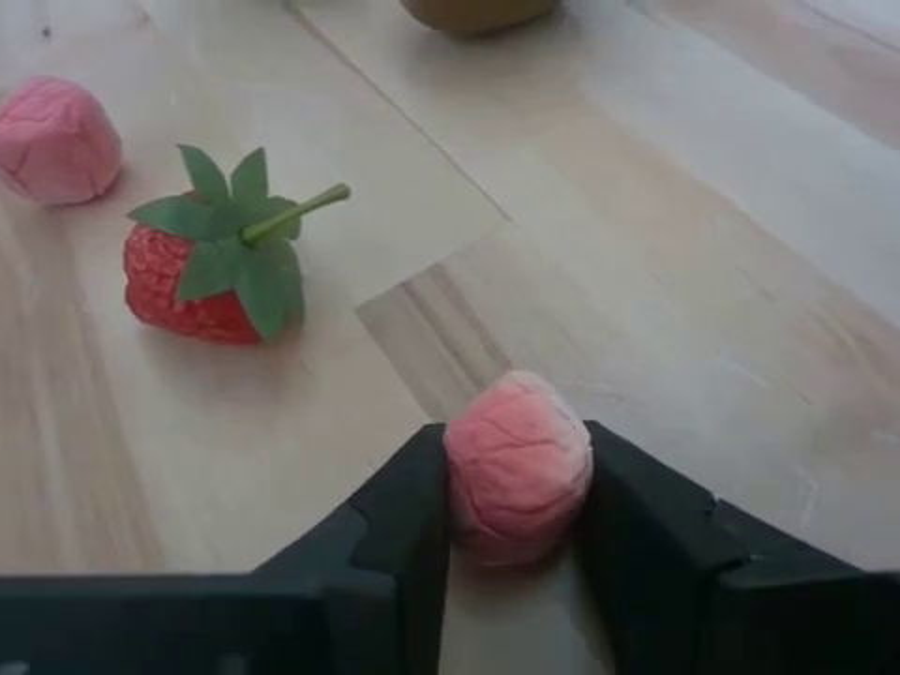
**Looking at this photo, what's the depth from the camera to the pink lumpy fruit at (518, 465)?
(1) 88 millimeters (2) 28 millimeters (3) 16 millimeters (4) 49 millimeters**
1

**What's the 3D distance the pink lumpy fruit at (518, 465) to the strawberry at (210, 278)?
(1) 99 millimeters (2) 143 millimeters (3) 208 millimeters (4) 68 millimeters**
4

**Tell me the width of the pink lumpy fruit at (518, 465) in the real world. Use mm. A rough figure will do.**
25 millimeters

